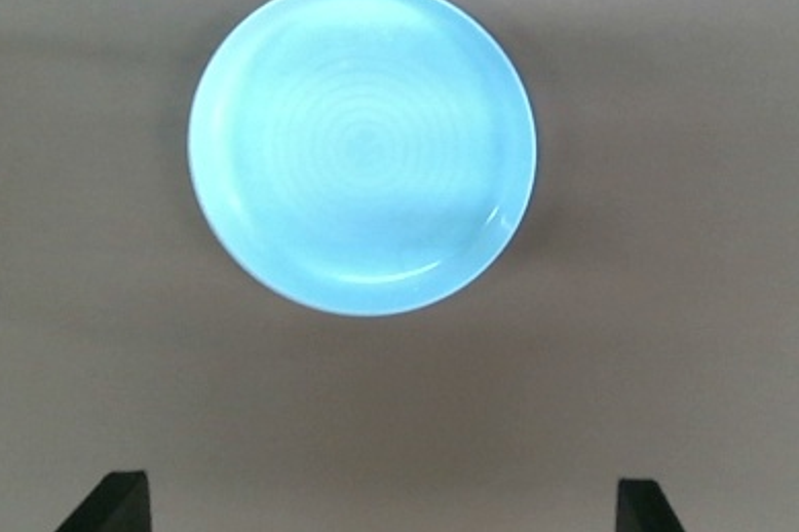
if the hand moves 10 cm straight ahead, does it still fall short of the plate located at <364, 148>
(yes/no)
Yes

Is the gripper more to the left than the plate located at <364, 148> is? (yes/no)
No

